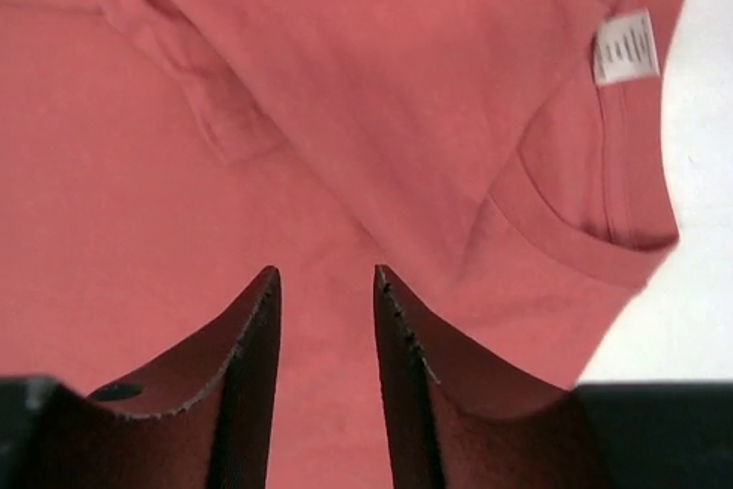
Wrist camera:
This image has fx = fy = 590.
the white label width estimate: 2.4 centimetres.
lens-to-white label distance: 23.7 centimetres.
